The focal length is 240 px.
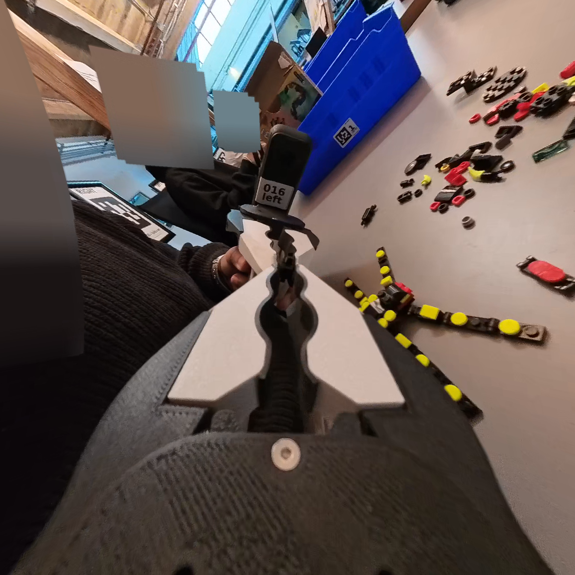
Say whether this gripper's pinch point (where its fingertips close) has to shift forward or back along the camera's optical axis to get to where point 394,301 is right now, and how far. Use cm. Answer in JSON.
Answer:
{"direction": "forward", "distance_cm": 2.2}

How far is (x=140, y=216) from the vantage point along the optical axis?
896mm

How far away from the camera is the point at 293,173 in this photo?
0.844 ft

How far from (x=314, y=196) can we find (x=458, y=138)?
27.9 cm

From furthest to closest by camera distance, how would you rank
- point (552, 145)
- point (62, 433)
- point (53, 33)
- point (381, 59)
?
1. point (53, 33)
2. point (381, 59)
3. point (552, 145)
4. point (62, 433)

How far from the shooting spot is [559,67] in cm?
19.4

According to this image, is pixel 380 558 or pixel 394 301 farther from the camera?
pixel 394 301

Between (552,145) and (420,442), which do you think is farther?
(552,145)

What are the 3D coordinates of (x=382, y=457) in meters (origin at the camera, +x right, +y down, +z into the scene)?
(0.019, 0.035, 0.049)

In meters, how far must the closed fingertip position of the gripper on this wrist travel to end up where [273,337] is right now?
0.129

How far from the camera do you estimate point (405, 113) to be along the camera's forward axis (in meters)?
0.366

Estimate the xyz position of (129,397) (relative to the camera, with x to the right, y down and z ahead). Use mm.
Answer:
(-42, 29, 64)

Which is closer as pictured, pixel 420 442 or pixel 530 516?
pixel 420 442

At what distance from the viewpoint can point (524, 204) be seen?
6.27 inches

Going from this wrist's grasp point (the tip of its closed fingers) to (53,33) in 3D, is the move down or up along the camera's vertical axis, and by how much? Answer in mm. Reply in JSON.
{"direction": "up", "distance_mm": 3052}

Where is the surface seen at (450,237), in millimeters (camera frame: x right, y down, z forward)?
(130, -40, 192)

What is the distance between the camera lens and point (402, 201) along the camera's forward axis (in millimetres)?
261

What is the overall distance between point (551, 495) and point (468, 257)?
131 mm

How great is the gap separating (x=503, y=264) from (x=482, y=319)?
0.041 metres

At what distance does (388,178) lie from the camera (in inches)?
12.17

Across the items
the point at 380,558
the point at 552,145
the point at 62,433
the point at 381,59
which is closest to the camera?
the point at 380,558

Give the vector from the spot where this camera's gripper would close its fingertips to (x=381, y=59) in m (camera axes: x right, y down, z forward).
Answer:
(0.143, -0.334, 0.216)

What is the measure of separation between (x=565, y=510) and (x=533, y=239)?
13.3cm

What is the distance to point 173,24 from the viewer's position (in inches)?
174.98

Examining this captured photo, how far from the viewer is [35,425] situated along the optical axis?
12.7 centimetres

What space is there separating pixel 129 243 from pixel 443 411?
324 mm

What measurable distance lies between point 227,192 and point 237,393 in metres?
1.039
